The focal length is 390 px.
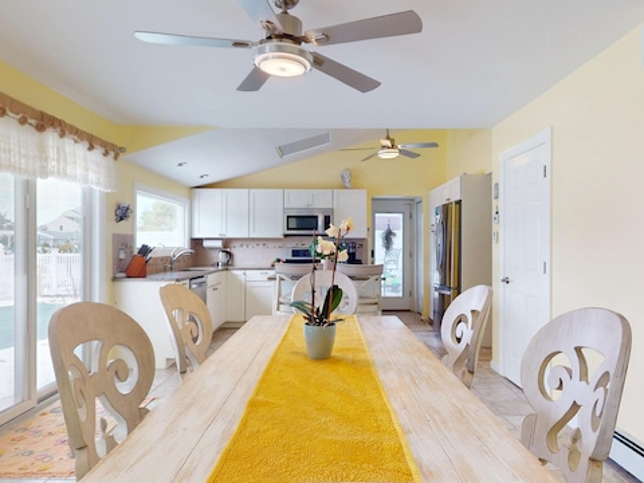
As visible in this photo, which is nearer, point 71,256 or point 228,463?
point 228,463

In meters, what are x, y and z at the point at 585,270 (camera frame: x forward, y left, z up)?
(2.42, -1.64, -0.18)

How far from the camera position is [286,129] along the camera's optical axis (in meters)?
4.18

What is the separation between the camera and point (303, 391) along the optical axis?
1.14 m

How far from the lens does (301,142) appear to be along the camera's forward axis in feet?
14.2

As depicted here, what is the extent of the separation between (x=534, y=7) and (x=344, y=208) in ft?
14.0

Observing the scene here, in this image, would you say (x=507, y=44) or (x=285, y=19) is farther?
(x=507, y=44)

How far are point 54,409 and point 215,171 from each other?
326 centimetres

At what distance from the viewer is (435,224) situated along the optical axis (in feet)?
16.9

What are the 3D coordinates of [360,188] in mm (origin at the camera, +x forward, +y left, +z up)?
(6176, -604, 837)

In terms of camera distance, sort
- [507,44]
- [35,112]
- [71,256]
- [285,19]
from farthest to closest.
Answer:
[71,256]
[35,112]
[507,44]
[285,19]

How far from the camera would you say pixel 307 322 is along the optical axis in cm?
149

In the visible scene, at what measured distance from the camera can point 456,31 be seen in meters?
1.98

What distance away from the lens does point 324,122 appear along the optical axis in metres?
3.64

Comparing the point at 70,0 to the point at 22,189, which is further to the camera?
the point at 22,189

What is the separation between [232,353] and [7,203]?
2081 mm

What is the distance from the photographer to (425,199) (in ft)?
20.1

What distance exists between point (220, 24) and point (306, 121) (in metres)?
1.66

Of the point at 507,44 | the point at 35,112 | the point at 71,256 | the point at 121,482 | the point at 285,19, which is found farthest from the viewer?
the point at 71,256

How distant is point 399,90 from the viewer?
2793mm

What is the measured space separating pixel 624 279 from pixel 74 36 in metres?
3.21

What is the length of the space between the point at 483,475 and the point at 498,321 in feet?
10.6

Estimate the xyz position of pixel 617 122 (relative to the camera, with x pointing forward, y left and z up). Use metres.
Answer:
(2.14, -1.63, 0.66)
